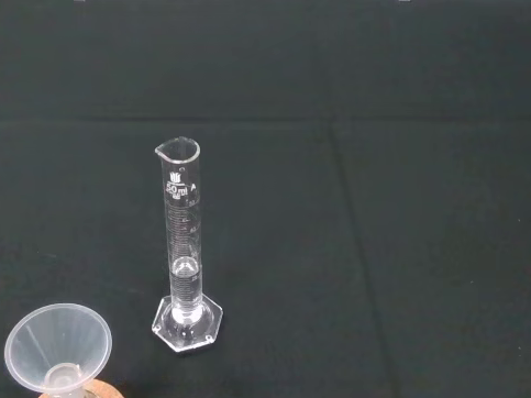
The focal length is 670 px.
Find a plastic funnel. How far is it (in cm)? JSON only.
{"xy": [58, 350], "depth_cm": 44.3}
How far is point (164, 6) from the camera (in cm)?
100.5
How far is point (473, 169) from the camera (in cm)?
74.2
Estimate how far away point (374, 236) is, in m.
0.66
